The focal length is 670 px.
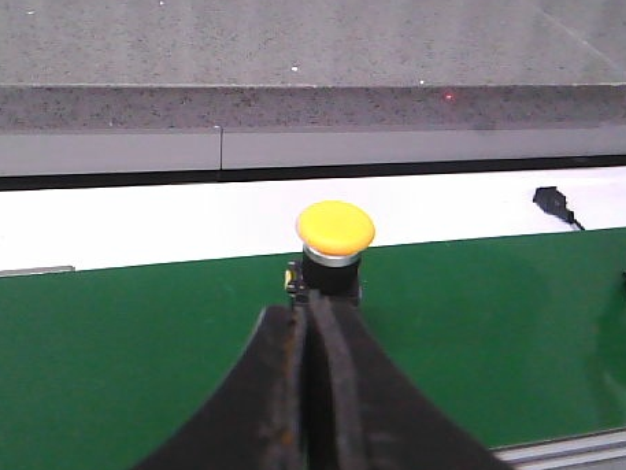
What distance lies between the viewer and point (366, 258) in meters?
0.416

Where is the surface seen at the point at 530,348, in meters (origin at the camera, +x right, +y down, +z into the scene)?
(0.116, 0.060, 0.366)

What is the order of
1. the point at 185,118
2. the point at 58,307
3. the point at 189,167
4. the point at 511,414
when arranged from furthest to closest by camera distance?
the point at 189,167 → the point at 185,118 → the point at 58,307 → the point at 511,414

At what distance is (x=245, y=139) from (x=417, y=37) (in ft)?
0.691

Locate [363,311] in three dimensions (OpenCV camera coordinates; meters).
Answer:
(0.028, 0.043, 0.379)

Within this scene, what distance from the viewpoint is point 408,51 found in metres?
0.623

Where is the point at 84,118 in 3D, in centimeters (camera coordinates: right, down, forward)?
(-18.2, -9.3, 52.9)

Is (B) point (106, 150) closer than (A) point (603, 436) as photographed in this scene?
No

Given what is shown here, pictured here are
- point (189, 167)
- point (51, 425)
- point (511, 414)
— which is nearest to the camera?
point (51, 425)

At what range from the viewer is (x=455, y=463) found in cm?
7.1

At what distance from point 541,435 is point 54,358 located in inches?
9.30

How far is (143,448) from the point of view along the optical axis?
0.301 m

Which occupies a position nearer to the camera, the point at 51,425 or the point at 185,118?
the point at 51,425

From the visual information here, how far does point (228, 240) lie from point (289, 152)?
4.42 inches

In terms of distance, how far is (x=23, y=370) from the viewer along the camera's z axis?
328 millimetres

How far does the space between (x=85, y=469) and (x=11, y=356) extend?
7.8 cm

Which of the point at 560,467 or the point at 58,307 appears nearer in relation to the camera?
the point at 560,467

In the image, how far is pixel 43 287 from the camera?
37.4cm

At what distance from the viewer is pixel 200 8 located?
26.35 inches

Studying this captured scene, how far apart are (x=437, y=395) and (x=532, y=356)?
2.39 inches

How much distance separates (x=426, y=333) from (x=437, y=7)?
48.3 centimetres

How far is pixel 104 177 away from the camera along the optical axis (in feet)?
1.887

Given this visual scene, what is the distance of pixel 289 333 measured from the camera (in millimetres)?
106
